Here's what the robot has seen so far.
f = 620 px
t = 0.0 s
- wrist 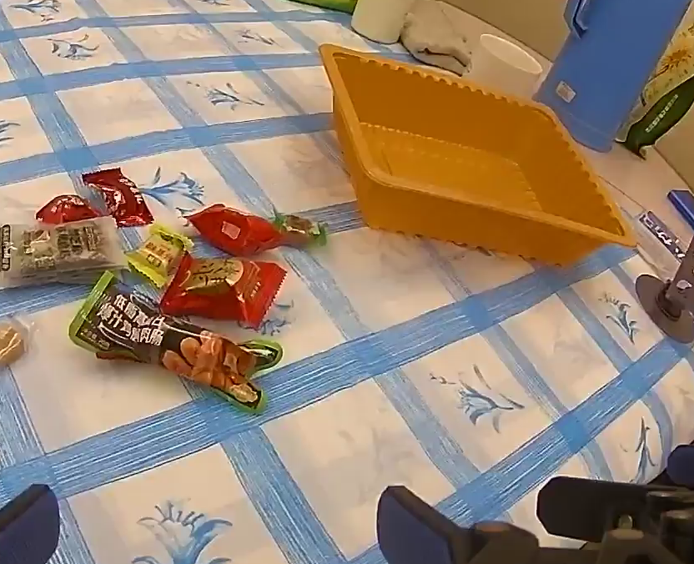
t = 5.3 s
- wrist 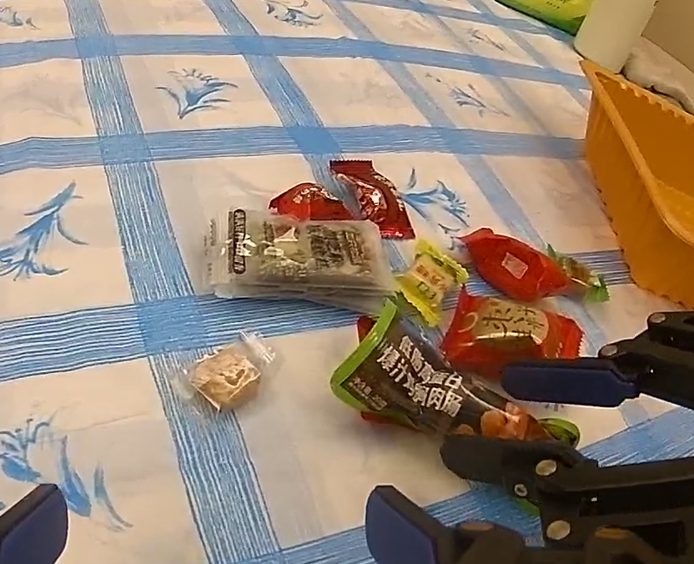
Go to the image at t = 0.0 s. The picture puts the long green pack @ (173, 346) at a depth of 32.1 cm.
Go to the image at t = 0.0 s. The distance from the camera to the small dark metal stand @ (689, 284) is 55.5 cm.
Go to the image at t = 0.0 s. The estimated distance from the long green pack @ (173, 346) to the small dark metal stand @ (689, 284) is 49.8 cm.
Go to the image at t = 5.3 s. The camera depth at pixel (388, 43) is 51.0 cm.
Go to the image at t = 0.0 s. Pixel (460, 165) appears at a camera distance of 62.2 cm.
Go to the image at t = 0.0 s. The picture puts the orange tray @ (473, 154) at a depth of 64.8 cm.
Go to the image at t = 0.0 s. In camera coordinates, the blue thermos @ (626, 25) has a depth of 70.8 cm.
